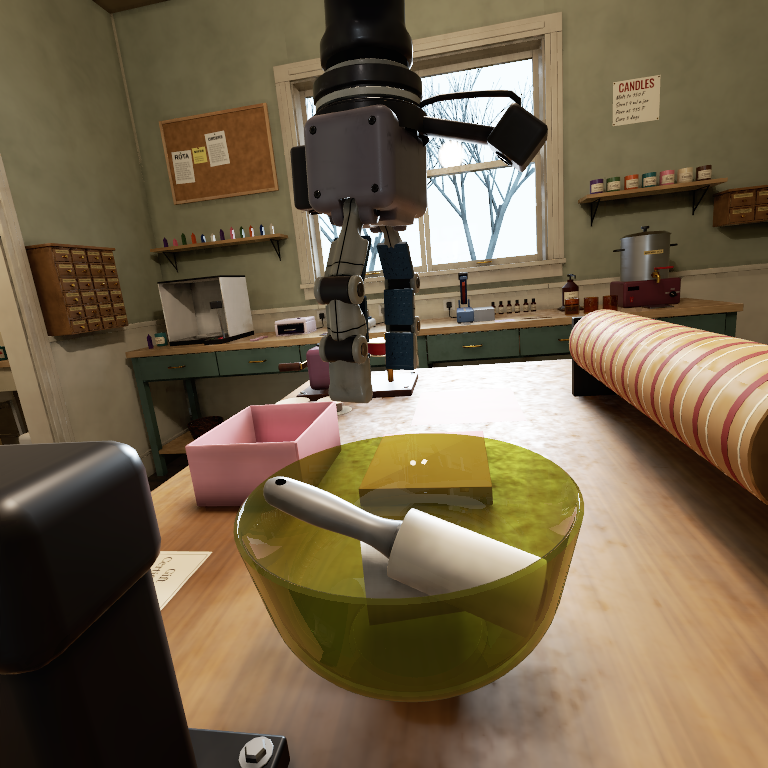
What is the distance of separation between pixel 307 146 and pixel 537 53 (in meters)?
3.389

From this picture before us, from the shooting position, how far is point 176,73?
3.077 m

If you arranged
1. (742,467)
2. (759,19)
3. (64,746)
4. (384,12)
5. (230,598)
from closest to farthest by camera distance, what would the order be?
(64,746)
(384,12)
(742,467)
(230,598)
(759,19)

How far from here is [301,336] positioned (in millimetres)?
2826

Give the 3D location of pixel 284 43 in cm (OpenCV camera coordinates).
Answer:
(-64.6, -220.9, 293.0)

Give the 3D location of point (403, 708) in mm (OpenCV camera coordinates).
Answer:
(13, 218, 304)

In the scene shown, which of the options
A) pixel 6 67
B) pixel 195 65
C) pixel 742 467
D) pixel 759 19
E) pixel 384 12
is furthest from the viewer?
pixel 195 65

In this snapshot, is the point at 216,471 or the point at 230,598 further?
the point at 216,471

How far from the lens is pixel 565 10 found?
2.656 meters

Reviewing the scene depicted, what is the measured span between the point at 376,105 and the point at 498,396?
866mm

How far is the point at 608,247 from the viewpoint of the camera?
2.911m

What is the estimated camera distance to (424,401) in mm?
1054

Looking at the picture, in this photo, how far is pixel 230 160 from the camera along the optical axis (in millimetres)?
3142

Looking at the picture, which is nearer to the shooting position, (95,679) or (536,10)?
(95,679)

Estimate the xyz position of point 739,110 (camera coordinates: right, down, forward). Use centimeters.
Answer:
(207.5, -159.7, 263.7)

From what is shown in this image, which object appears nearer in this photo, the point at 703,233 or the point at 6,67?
the point at 6,67

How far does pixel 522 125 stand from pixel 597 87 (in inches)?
126.96

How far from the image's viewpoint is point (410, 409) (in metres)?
1.003

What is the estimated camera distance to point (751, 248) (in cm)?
278.9

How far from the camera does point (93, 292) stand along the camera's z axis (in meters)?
2.580

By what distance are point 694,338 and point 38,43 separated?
3.529 m

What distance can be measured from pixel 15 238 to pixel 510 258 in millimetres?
2850

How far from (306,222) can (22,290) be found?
1684 millimetres
